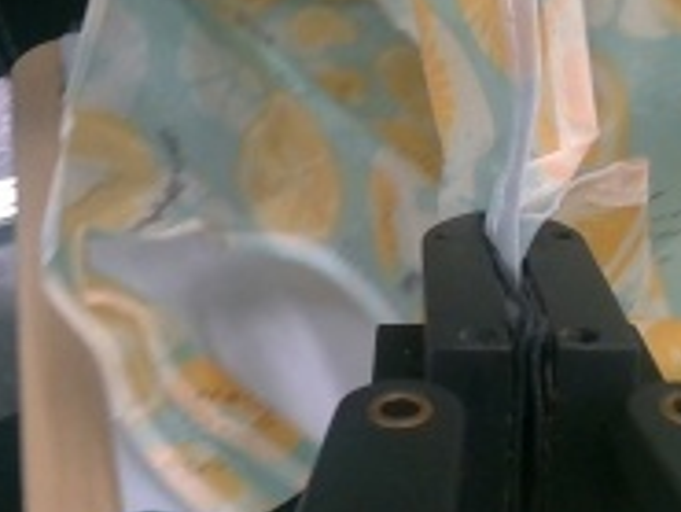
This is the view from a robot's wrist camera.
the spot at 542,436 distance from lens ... 7.8 centimetres
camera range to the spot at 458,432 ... 6.7 centimetres
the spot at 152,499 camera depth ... 25.4 centimetres
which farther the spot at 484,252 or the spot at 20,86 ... the spot at 20,86
